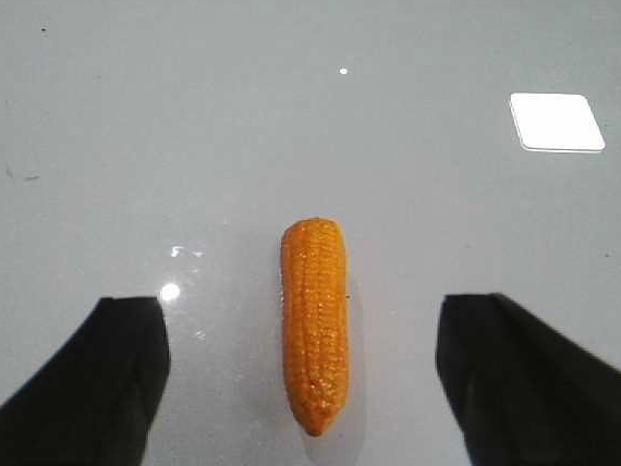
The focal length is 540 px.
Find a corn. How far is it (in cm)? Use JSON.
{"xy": [313, 256], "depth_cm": 34.3}
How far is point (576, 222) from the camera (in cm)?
41.1
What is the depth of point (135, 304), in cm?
10.6
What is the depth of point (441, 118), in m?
0.489
